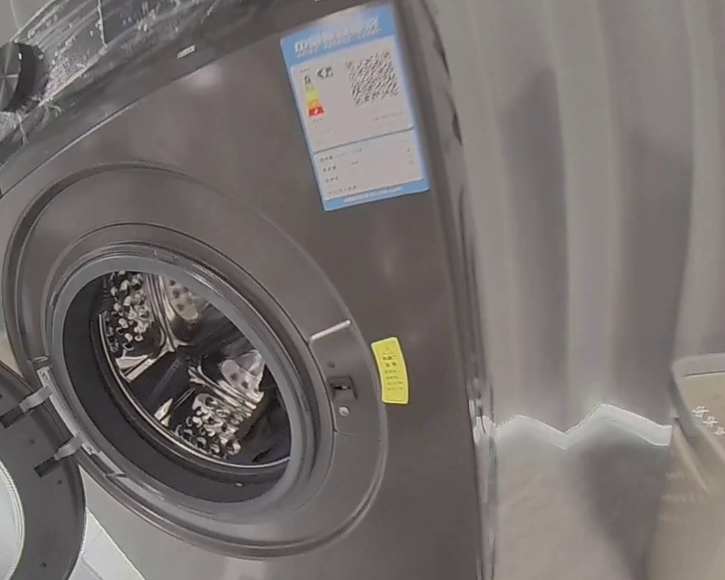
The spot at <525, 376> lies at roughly 91.4 centimeters from the camera.
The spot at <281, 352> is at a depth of 33.4 centimeters.
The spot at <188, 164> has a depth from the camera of 29.4 centimeters.
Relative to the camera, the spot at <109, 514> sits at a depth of 51.3 centimeters.
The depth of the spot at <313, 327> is 32.5 centimeters.
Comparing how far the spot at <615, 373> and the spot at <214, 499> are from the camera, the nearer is the spot at <214, 499>.
